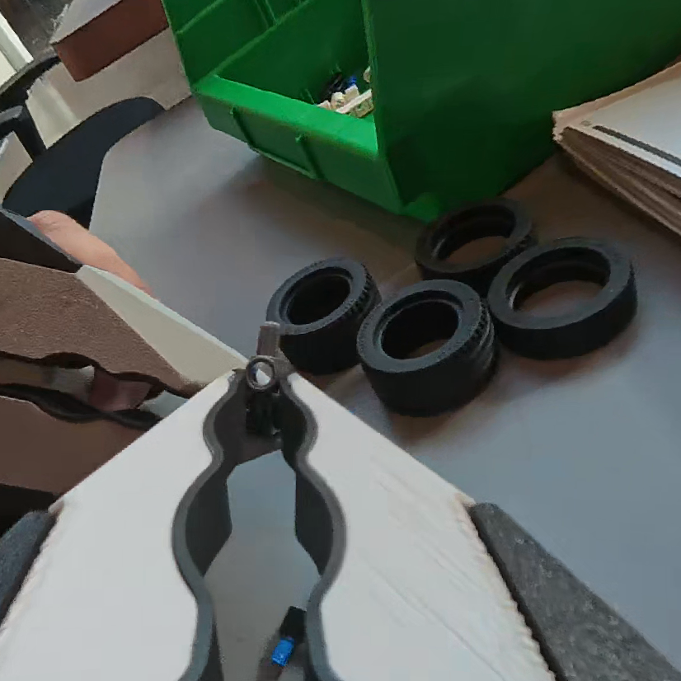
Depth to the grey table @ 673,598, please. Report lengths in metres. About 0.154 metres
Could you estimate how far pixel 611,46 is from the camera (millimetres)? About 286 millimetres
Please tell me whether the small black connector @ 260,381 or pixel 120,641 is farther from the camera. The small black connector @ 260,381
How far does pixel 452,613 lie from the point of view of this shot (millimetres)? About 77 millimetres
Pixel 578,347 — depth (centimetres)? About 21.5 centimetres
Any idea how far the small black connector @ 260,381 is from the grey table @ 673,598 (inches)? About 4.2 inches
